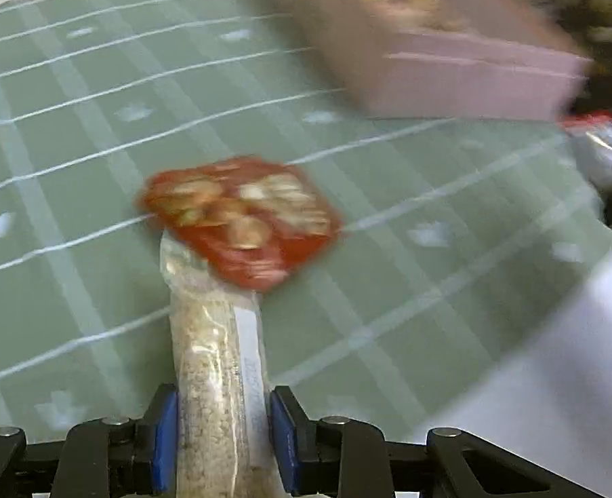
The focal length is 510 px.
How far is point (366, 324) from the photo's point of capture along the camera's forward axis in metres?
0.219

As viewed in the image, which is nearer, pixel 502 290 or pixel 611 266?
pixel 502 290

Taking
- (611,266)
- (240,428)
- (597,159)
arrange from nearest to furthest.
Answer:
(240,428)
(597,159)
(611,266)

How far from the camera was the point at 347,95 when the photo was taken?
32.2 centimetres

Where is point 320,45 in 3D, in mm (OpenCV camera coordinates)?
(14, -145, 343)

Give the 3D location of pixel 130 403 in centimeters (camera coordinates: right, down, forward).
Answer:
(-6.3, 5.6, 17.1)

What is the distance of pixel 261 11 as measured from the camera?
370 mm

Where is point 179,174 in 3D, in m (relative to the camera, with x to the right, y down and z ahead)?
(-0.058, -0.035, 0.229)

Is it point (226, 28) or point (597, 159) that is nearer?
point (597, 159)

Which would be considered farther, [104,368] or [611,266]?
[611,266]

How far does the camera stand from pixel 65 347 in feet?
0.578

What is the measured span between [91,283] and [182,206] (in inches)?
2.02

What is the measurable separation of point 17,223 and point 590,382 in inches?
11.74

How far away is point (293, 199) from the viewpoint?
230 mm

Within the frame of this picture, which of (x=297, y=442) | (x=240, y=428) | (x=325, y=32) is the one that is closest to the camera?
(x=297, y=442)

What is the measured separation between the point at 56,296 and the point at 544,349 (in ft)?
0.769

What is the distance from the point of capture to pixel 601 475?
0.203 meters

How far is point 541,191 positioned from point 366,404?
0.211 metres

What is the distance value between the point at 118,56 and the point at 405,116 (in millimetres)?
190

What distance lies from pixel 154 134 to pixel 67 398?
15.0cm

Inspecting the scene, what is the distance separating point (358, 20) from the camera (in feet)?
0.974

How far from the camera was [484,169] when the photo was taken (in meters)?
0.314

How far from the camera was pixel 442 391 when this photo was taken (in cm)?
20.9
